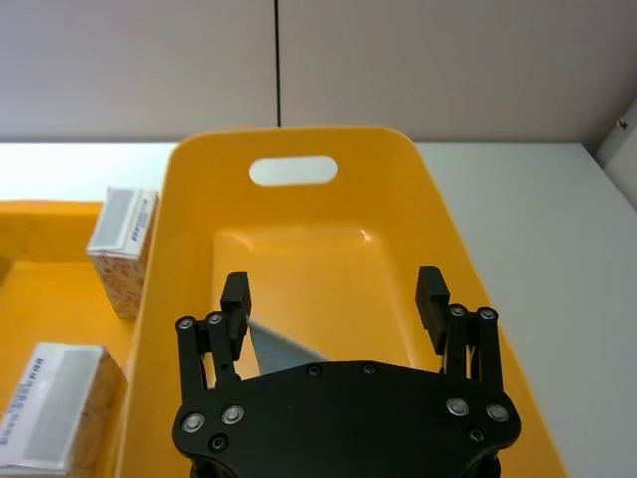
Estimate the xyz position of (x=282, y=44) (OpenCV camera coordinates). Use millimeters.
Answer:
(-40, -212, 424)

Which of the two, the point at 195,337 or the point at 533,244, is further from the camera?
the point at 533,244

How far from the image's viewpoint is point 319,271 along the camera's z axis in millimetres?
380

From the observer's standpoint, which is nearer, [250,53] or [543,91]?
[250,53]

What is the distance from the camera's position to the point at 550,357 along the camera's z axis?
337 millimetres

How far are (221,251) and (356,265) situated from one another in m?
0.13

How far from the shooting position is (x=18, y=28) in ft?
1.27

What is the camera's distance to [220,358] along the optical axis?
0.461 feet

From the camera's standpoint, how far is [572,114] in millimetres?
520

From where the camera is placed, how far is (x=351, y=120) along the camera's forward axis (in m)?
0.51

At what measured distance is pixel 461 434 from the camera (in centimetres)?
10.0

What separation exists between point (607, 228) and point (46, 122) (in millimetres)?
677

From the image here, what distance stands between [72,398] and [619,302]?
18.01 inches

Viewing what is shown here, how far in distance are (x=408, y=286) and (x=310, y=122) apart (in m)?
0.26

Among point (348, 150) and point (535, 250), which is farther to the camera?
point (535, 250)

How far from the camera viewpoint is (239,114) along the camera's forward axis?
485mm

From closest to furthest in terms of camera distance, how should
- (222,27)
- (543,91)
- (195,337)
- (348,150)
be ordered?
1. (195,337)
2. (348,150)
3. (222,27)
4. (543,91)

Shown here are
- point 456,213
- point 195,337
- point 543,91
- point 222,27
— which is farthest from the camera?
point 543,91

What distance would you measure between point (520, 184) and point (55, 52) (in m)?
0.55

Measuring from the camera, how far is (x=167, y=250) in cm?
26.7

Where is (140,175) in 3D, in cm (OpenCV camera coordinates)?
(-20.8, -7.4, 45.4)

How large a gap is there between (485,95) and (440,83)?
6.4 cm

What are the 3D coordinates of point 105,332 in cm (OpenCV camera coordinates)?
(-17.8, 7.7, 32.4)
